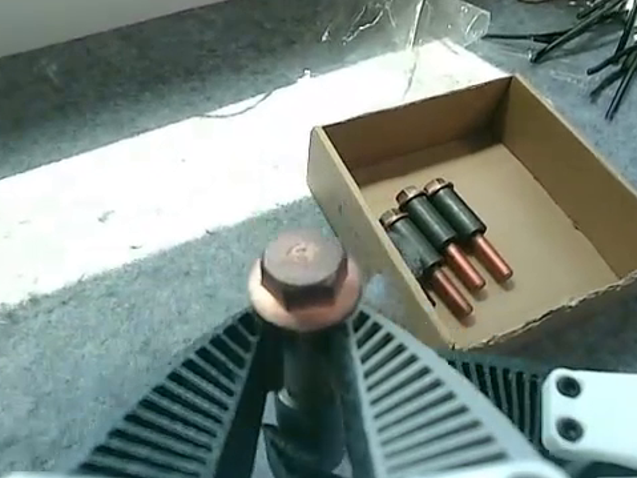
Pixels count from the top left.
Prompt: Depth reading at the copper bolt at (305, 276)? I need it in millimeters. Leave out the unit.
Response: 105

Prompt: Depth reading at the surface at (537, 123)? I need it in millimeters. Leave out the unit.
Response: 383

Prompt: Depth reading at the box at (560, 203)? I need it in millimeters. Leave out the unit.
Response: 387

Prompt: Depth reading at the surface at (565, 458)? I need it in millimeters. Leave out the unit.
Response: 137

